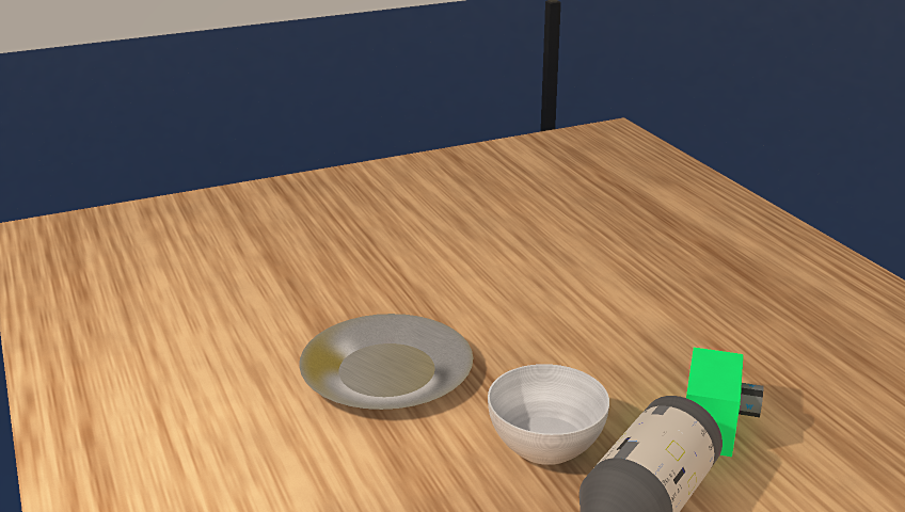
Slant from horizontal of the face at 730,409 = 90 degrees
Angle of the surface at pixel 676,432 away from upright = 72 degrees
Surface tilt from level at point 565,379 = 80 degrees
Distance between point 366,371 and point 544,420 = 6.1 inches
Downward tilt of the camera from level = 28 degrees
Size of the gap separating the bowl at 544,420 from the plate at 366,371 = 1.8 inches
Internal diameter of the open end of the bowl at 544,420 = 3.3 inches
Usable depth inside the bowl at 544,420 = 1.4 inches
